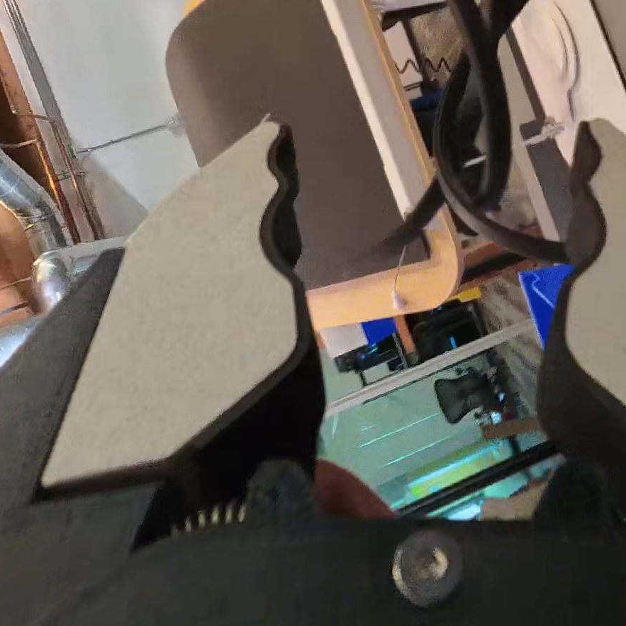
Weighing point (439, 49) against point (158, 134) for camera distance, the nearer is point (439, 49).
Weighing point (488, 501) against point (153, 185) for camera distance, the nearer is point (488, 501).
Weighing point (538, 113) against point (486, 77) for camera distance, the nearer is point (486, 77).
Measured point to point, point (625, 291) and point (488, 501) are 3.7 metres apart.
